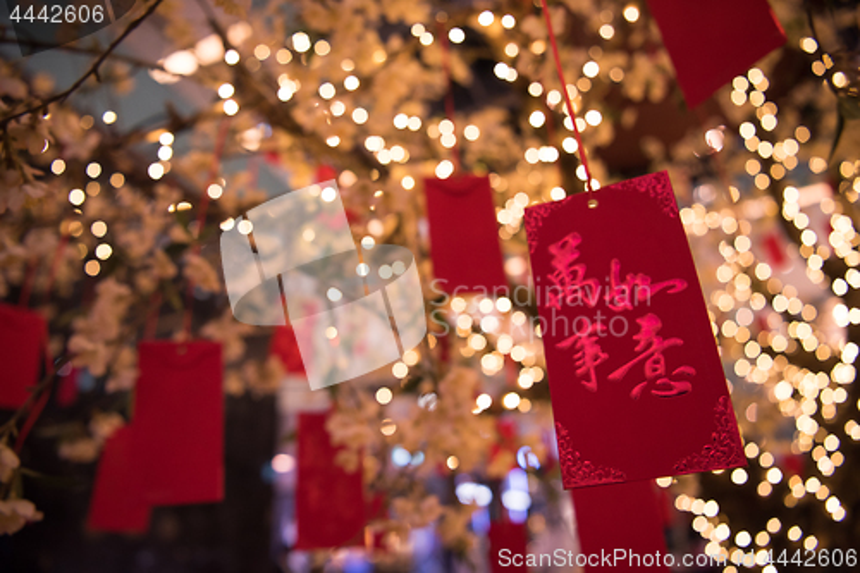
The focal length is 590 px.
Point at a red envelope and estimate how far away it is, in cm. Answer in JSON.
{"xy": [628, 338], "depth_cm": 32.5}
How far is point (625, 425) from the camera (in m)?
0.315
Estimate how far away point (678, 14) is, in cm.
39.3
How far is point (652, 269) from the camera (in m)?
0.331
